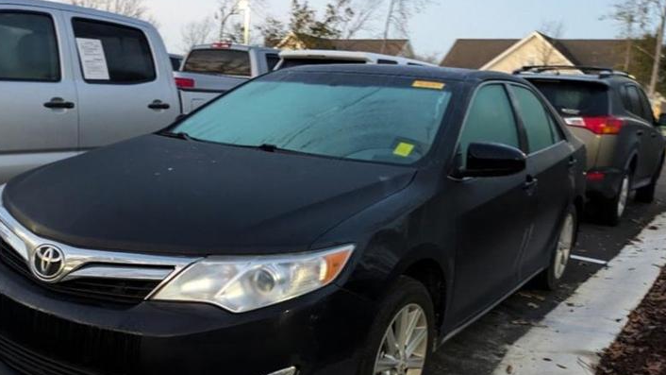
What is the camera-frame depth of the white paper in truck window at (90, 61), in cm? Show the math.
Edges: (87, 38), (96, 80)
Actual size across the view ≈ 35.4 cm
Size in pixels = √((96 − 87)² + (80 − 38)²) = 43 px
Focal length ≈ 710 px
Distance = focal length × actual size ÷ size in pixels = 710 × 35.4 ÷ 43 = 584.5 cm
